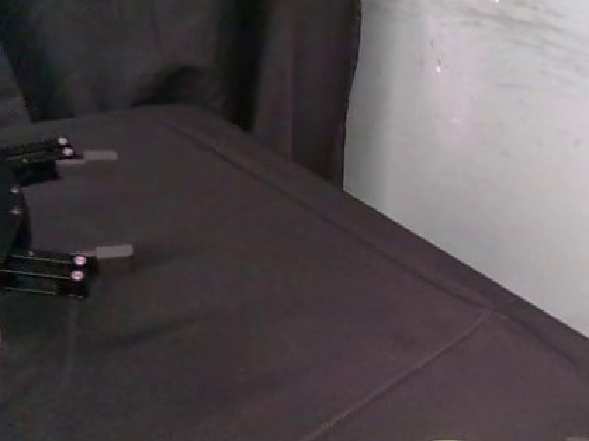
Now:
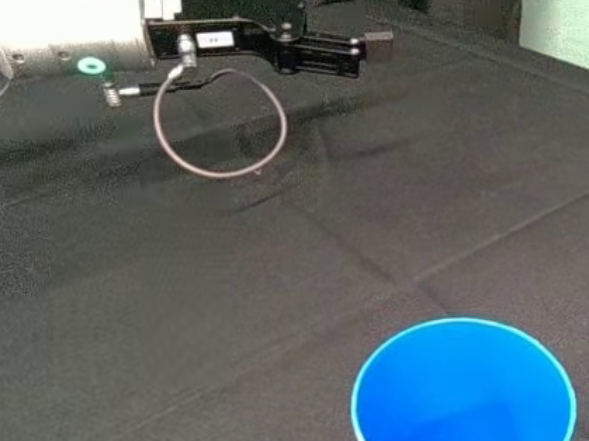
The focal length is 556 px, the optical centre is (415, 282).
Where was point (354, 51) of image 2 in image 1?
[78, 275]
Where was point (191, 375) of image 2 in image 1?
out of view
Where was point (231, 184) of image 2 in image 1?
out of view
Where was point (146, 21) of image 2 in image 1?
out of view
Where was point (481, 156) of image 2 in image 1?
[257, 347]
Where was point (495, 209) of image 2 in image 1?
[255, 433]
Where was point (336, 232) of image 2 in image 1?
out of view
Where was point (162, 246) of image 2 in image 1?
out of view
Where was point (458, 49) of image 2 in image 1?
[268, 186]
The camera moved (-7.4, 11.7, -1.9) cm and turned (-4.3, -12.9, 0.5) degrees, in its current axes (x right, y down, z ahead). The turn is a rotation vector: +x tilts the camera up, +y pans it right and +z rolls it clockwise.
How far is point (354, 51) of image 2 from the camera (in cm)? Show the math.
Match in image 1: (78, 275)
Lens distortion: small
Without the rotation = (78, 275) rotated by (4.3, 12.9, -0.5) degrees = (230, 238)
Disparity in y = 238 − 51 = 187 px
Pixels from centre = 238 − 282 = -44 px
Depth = (focal length × move down − pixels from centre × move ahead) ÷ disparity = (556 × 11.7 − (-44) × (-1.9)) ÷ 187 = (6505.2 − 83.6) ÷ 187 = 6421.6 ÷ 187 = 34.3 cm
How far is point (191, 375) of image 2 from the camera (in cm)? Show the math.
Match in image 1: out of view, so can't triangulate
Depth by eye ≈ 27.7 cm
